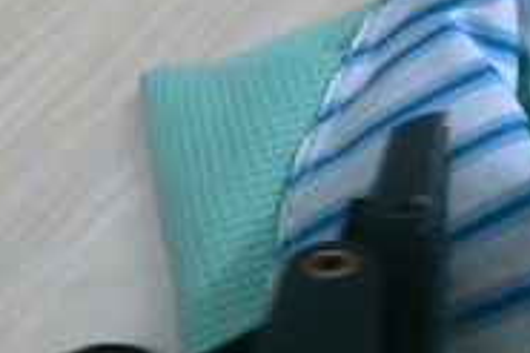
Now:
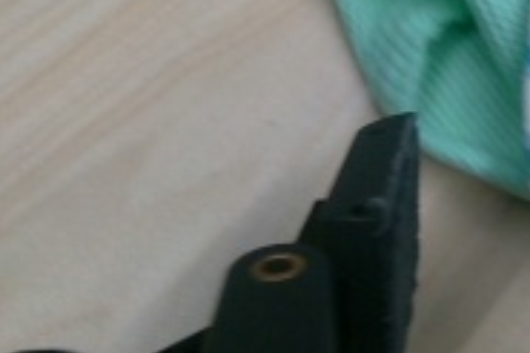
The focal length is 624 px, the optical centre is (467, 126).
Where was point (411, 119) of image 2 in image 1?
on the gripper
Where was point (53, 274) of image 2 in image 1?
out of view
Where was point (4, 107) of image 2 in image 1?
out of view
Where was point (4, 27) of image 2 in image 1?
out of view
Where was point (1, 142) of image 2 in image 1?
out of view
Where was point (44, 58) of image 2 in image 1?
out of view
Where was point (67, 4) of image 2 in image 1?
out of view
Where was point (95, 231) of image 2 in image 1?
out of view
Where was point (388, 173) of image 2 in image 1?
on the gripper
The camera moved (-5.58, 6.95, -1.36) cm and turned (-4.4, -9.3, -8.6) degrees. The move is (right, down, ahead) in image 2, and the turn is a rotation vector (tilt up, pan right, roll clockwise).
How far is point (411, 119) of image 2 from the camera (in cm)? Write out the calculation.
Same point in image 1: it moves with the camera, so can't triangulate
Depth by eye ≈ 10.4 cm
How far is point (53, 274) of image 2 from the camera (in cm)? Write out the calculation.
Same point in image 1: out of view, so can't triangulate
Depth by eye ≈ 13.0 cm
